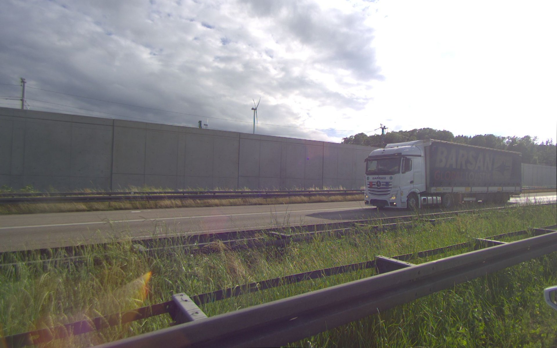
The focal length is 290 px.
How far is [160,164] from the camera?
2267 centimetres

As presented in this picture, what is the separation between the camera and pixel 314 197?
22877 mm

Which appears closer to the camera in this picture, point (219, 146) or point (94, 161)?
point (94, 161)

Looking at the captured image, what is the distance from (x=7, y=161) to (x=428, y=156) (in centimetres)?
2596

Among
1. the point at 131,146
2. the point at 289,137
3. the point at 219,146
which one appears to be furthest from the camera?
the point at 289,137

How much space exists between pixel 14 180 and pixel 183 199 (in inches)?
426

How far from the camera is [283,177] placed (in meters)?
28.8

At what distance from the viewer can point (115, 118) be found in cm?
2097

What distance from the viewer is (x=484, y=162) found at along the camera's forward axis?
20.8m

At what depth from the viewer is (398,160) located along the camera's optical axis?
19.2 metres

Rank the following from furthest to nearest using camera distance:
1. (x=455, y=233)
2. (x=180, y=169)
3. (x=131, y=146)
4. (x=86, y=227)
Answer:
(x=180, y=169) > (x=131, y=146) > (x=86, y=227) > (x=455, y=233)

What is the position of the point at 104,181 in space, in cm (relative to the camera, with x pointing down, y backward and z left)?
(38, -2061, 1272)

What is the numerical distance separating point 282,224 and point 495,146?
20720mm

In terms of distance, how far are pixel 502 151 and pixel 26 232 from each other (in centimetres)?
2897

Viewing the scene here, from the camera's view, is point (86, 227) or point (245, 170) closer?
point (86, 227)

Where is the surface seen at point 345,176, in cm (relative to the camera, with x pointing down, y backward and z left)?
(3, -3348, -763)

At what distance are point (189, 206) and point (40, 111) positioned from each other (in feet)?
39.4

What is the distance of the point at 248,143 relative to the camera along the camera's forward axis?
2677 cm

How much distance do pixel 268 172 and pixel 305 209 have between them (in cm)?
1321

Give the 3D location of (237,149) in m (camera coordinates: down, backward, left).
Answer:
(-2.30, -26.07, 3.96)

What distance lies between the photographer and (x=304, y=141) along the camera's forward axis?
30191mm

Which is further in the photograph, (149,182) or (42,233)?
(149,182)

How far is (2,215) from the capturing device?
1176cm
